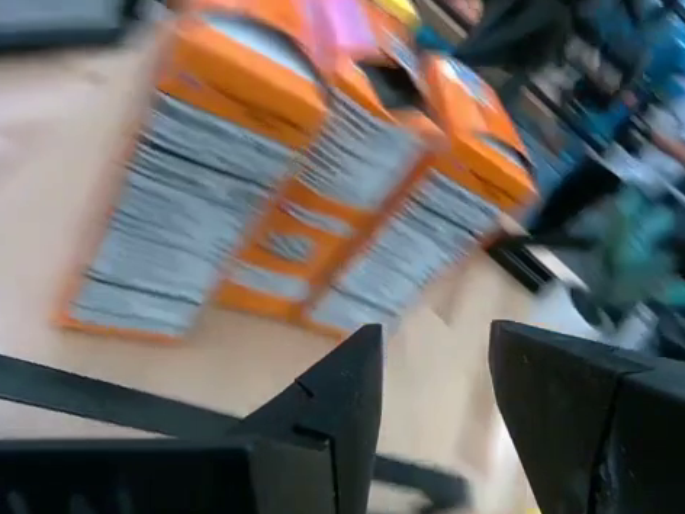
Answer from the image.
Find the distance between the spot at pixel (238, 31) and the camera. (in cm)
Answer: Roughly 10.9 cm.
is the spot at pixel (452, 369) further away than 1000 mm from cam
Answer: No
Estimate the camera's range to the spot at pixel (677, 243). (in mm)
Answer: Looks like 565 mm.
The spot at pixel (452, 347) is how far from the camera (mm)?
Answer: Maybe 542 mm.
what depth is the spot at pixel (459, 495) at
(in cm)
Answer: Depth: 18.0 cm.
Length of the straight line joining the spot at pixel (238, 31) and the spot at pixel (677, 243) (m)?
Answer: 0.646 m or so.
